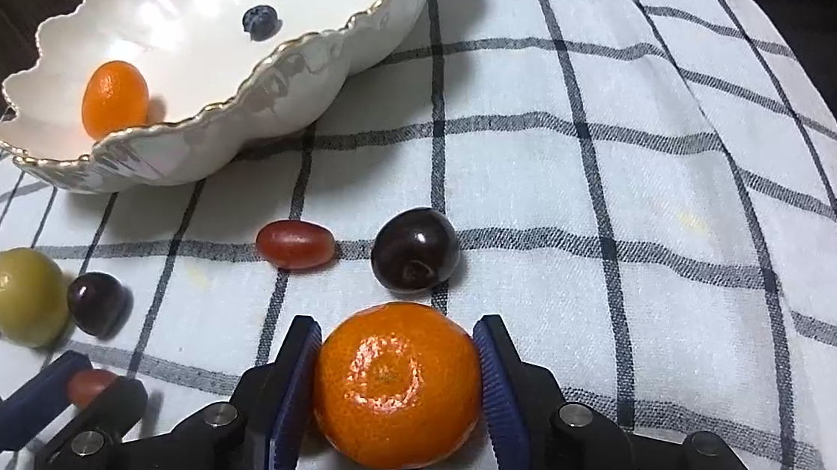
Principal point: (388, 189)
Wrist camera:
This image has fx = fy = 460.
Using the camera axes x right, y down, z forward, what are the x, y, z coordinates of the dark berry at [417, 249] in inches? (0.3, 0.6, 5.4)
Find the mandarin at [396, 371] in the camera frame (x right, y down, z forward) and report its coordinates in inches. (0.0, 1.5, 3.9)
